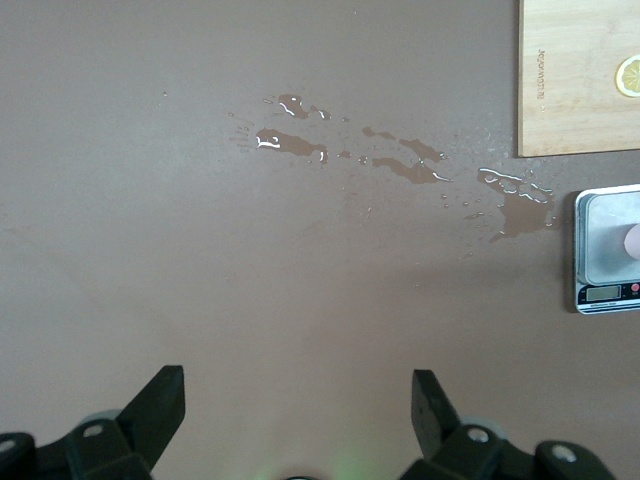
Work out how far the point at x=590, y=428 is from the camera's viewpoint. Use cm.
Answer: ~68.5 centimetres
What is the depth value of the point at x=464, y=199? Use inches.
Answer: ~24.4 inches
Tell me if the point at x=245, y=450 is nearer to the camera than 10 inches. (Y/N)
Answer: N
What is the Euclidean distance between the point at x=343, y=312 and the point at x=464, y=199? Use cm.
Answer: ~27.0 centimetres
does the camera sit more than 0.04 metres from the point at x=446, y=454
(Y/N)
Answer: Y
